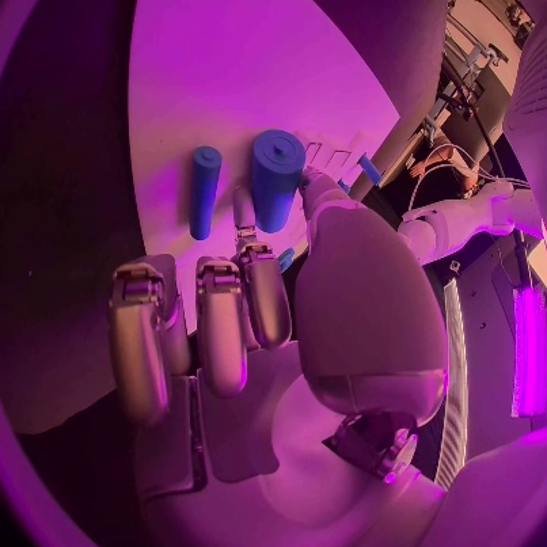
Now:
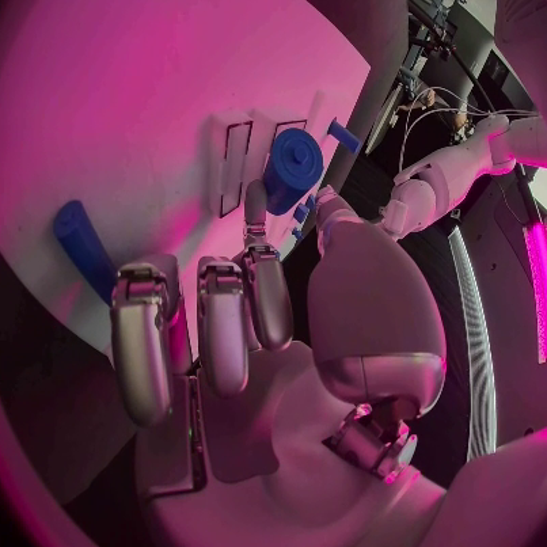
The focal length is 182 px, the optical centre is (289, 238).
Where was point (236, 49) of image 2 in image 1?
[324, 94]
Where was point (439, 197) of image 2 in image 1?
[439, 240]
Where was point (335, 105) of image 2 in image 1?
[367, 142]
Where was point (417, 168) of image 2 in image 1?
[424, 212]
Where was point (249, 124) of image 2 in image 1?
[319, 145]
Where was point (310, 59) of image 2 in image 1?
[360, 107]
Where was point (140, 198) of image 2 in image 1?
[241, 167]
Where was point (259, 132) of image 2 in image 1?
[323, 152]
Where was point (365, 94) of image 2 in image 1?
[391, 137]
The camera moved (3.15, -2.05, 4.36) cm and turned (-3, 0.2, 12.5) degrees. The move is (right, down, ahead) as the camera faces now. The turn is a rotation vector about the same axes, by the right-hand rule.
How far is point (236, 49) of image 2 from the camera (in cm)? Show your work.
Match in image 1: (324, 94)
Lens distortion: too large to triangulate
Depth ≈ 7.0 cm
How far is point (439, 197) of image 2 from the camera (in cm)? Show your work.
Match in image 1: (439, 240)
Lens distortion: too large to triangulate
Depth ≈ 29.3 cm
